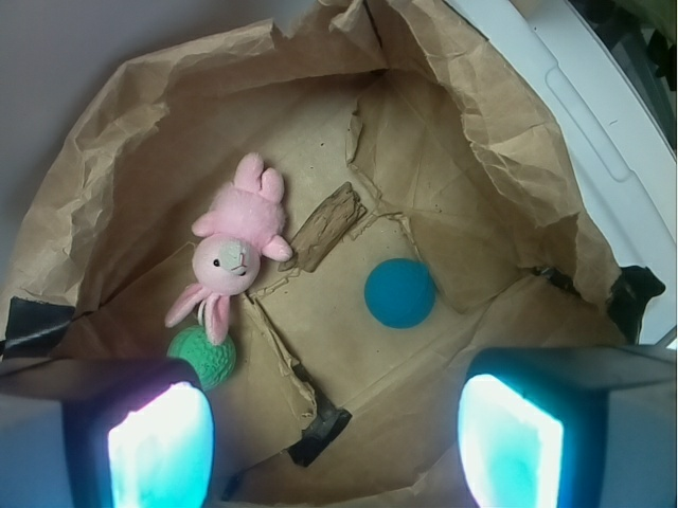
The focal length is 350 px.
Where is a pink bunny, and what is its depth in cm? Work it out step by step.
Location: (241, 227)
Opposite edges: (183, 318), (283, 185)
Size in pixels = sqrt((283 - 183)**2 + (318 - 185)**2) = 166 px
True size ~ 9.7 cm
Distance from the camera = focal length * true size / size in pixels = 350 * 9.7 / 166 = 20.5 cm
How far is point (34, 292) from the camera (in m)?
0.127
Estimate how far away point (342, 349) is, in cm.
22.8
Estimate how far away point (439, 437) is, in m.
0.222
